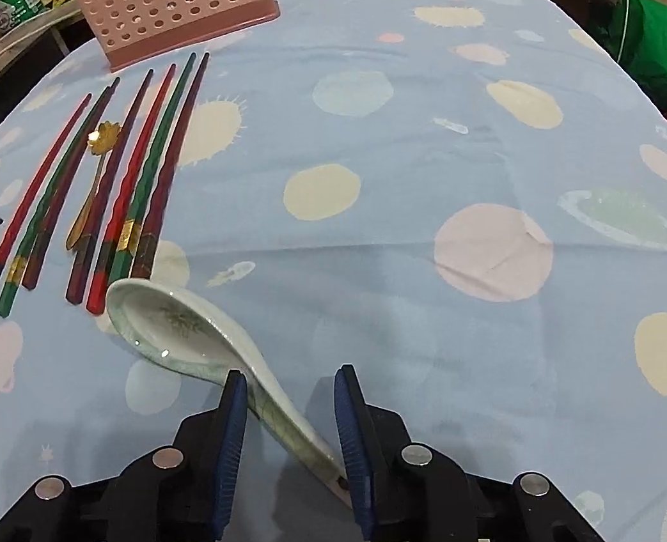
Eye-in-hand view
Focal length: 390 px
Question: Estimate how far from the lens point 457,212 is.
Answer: Approx. 160 mm.

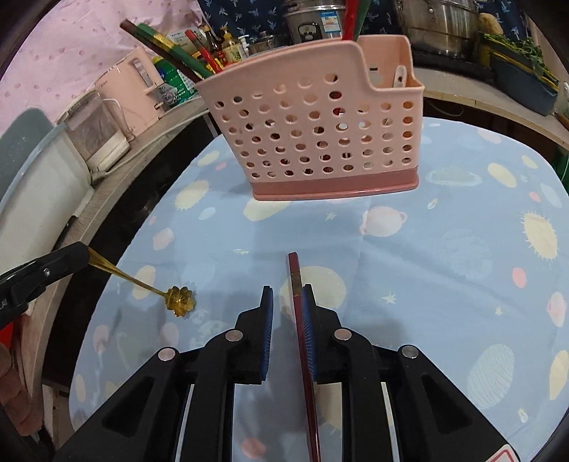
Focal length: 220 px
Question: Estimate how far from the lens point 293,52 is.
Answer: Approx. 109 mm.

